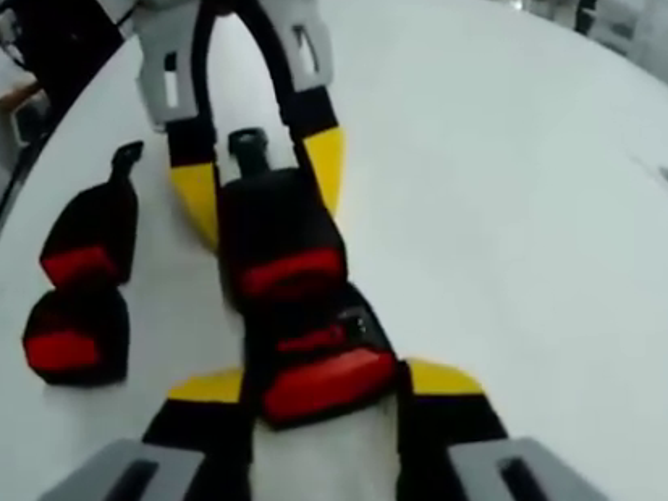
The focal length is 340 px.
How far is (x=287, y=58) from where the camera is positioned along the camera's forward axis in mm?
144

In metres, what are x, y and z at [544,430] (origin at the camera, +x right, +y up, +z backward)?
(0.089, -0.078, -0.109)

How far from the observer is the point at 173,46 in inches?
4.83

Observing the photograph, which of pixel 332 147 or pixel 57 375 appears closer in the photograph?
pixel 57 375

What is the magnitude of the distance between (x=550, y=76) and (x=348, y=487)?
1.630 feet

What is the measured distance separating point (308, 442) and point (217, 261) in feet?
0.33

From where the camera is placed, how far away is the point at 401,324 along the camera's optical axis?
0.15 meters

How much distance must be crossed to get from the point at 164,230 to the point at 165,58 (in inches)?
3.96

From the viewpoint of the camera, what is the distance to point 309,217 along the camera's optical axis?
147 mm

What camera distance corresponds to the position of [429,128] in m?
0.25

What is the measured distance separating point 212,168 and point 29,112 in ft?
5.72

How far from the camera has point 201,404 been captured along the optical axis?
0.267ft

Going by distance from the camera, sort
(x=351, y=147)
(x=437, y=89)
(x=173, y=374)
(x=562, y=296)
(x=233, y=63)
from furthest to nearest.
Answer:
(x=233, y=63), (x=437, y=89), (x=351, y=147), (x=562, y=296), (x=173, y=374)

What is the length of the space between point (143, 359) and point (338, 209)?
5.17 inches

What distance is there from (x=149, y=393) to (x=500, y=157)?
0.26 meters

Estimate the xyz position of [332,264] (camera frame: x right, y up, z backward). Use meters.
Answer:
(-0.001, -0.006, -0.138)

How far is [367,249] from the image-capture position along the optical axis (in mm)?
175

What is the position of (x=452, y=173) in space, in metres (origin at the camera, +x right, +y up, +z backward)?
(0.080, 0.050, -0.215)

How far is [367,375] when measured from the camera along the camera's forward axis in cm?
10.9

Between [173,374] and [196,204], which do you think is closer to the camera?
[173,374]

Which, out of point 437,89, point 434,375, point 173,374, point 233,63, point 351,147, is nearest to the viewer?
point 434,375

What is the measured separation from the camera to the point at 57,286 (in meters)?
0.13

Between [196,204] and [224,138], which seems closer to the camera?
[196,204]
